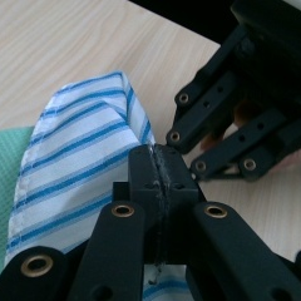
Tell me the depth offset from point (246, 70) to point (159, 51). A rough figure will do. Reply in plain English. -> Point (159, 51) is farther from the camera than point (246, 70) by 163 millimetres.
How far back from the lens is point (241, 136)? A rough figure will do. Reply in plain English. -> Point (241, 136) has a depth from the camera of 138 millimetres.
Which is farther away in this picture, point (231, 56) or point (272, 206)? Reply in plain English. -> Measured from the camera, the farther of point (231, 56) and point (272, 206) is point (272, 206).
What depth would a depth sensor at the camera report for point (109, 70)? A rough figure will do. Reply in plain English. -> Relative to the camera, point (109, 70) sits at a depth of 265 millimetres.
